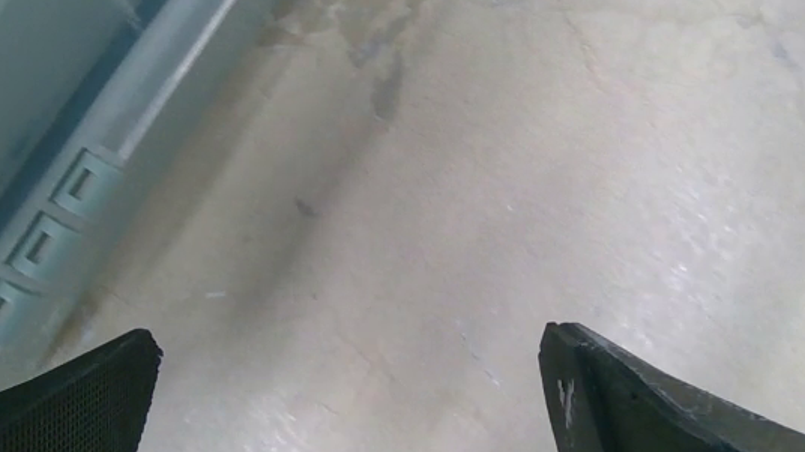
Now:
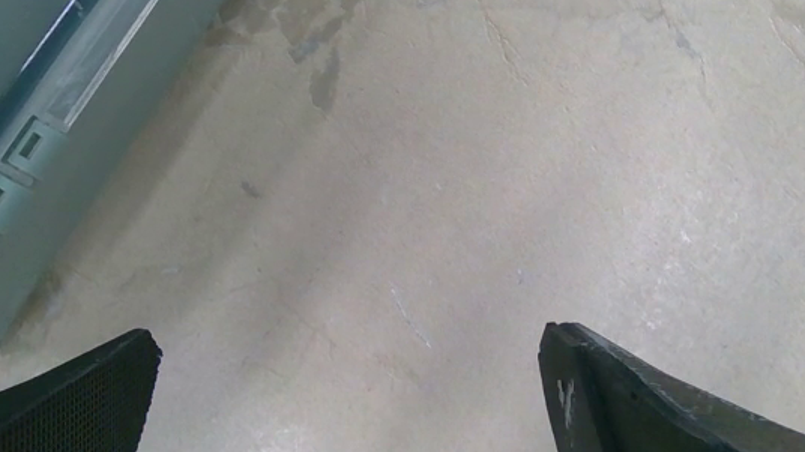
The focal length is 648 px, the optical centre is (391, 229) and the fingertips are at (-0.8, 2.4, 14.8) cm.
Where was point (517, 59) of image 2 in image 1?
[599, 68]
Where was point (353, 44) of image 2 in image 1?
[419, 47]
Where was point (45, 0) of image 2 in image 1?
[99, 13]
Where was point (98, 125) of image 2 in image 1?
[149, 147]
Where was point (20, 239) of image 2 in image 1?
[61, 272]
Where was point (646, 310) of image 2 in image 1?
[732, 349]
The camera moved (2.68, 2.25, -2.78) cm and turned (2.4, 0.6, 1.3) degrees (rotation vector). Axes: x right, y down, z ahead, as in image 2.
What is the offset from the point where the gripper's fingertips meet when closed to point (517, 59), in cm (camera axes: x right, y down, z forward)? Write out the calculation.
In image 1: (599, 68)
Lens distortion: small
Corrected for the turn = (599, 68) rotated by (-2.4, -0.6, -1.3) degrees = (586, 92)
Parallax in x = 586 - 517 = 69 px
Pixels from centre = 586 - 391 = 195 px
Depth = (focal length * move right - pixels from centre * move ahead) / parallax = (648 * 2.68 - 195 * (-2.78)) / 69 = (1736.64 - (-542.1)) / 69 = 2278.74 / 69 = 33.0 cm
Right of the camera = (x - centre x) * depth / focal length = (517 - 391) * 33.0 / 648 = 6.4 cm
Down from the camera = (y - centre y) * depth / focal length = (59 - 229) * 33.0 / 648 = -8.7 cm
Offset = (right, down, depth) - fingertips = (6.4, -8.7, 33.0) - (-0.8, 2.4, 14.8) = (7.2, -11.1, 18.2) cm
Between the fingers? no
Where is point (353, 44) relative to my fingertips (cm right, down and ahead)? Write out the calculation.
In image 1: (419, 47)
Lens distortion: small
Corrected for the turn = (419, 47) rotated by (-2.4, -0.6, -1.3) degrees = (408, 76)
Parallax in x = 408 - 353 = 55 px
Pixels from centre = 408 - 391 = 17 px
Depth = (focal length * move right - pixels from centre * move ahead) / parallax = (648 * 2.68 - 17 * (-2.78)) / 55 = (1736.64 - (-47.26)) / 55 = 1783.9 / 55 = 32.4 cm
Right of the camera = (x - centre x) * depth / focal length = (353 - 391) * 32.4 / 648 = -1.9 cm
Down from the camera = (y - centre y) * depth / focal length = (44 - 229) * 32.4 / 648 = -9.2 cm
Offset = (right, down, depth) - fingertips = (-1.9, -9.2, 32.4) - (-0.8, 2.4, 14.8) = (-1.1, -11.6, 17.6) cm
Between the fingers? no
